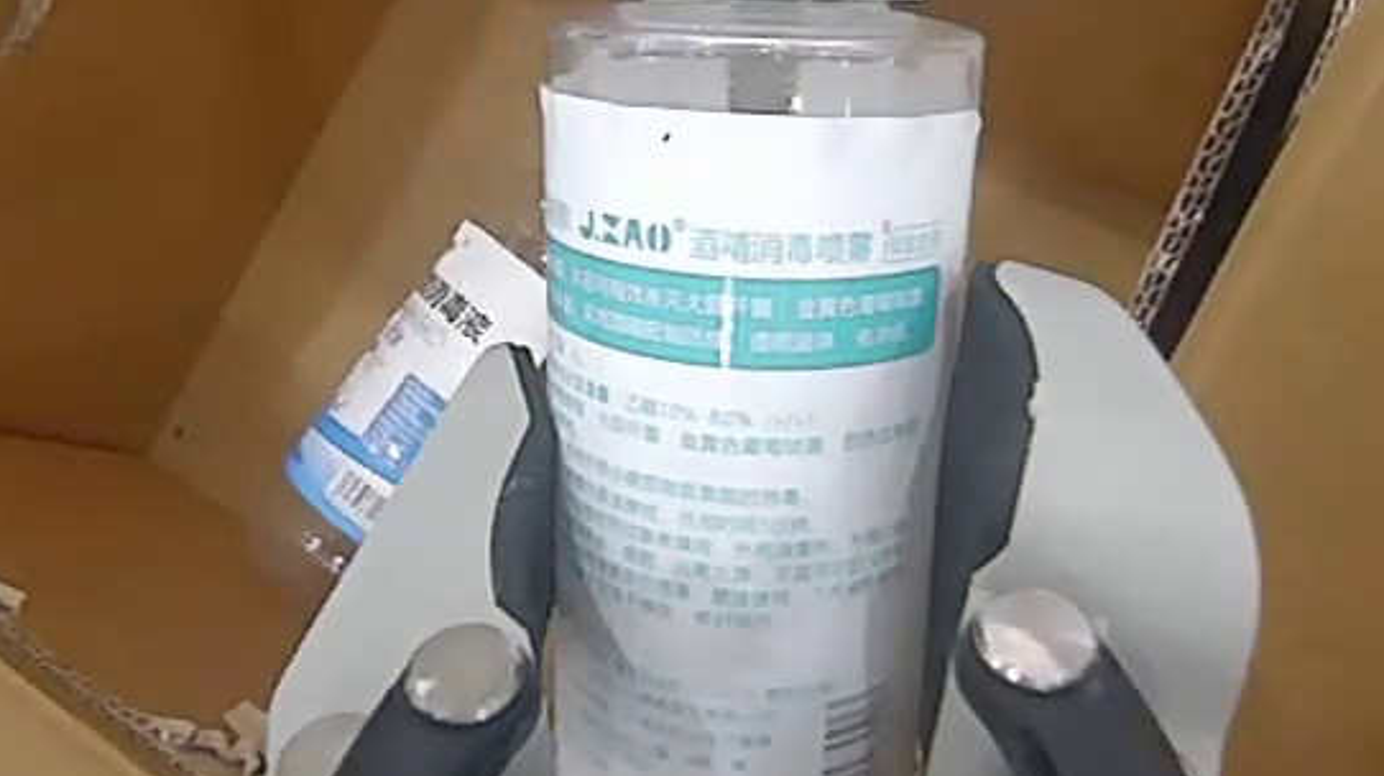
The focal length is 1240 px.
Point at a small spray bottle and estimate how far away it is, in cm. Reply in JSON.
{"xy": [762, 146], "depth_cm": 10.0}
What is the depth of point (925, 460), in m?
0.117
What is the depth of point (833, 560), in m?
0.113
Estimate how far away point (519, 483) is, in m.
0.111
